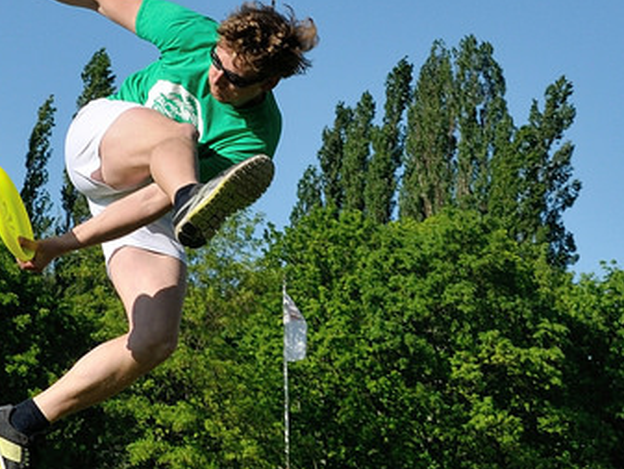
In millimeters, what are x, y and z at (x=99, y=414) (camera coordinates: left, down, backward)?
(7844, 6616, -53131)

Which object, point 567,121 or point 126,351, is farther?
point 567,121

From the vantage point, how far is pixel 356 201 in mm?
62777

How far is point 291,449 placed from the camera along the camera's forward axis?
47985 millimetres

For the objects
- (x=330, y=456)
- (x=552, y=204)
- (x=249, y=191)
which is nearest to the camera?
(x=249, y=191)

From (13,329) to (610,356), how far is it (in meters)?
22.1

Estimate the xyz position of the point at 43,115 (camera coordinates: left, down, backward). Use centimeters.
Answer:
(1066, -470, -5756)

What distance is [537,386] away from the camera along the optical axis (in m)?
49.4

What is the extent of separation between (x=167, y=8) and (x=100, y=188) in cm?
89

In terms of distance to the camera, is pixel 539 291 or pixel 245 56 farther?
pixel 539 291

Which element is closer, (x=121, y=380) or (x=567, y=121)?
(x=121, y=380)

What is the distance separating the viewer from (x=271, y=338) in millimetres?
48707

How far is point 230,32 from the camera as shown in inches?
248

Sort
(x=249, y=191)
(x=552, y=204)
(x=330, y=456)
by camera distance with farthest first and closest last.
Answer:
(x=552, y=204)
(x=330, y=456)
(x=249, y=191)

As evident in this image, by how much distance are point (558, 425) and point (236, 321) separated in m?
11.9

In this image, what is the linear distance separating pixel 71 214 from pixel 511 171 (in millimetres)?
17780

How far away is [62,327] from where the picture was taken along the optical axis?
166 feet

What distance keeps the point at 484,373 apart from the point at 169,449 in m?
11.0

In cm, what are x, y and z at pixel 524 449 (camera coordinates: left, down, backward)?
(-705, 711, -4770)

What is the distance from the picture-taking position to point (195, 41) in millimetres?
6600

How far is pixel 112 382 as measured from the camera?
21.1 feet

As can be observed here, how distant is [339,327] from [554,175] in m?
16.5

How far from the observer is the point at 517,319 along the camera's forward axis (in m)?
50.2
